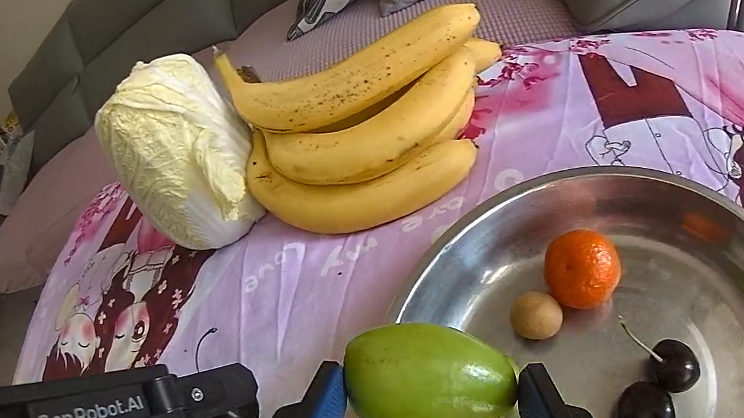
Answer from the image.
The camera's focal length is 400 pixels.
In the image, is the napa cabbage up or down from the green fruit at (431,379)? Up.
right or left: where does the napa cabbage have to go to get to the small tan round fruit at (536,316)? Right.
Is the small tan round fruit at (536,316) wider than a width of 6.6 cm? Nope.
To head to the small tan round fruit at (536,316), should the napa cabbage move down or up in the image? Down.
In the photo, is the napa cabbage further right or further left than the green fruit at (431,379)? Left.
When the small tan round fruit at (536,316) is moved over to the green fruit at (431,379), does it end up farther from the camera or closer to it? Closer.
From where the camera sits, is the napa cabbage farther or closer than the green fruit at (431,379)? Farther.
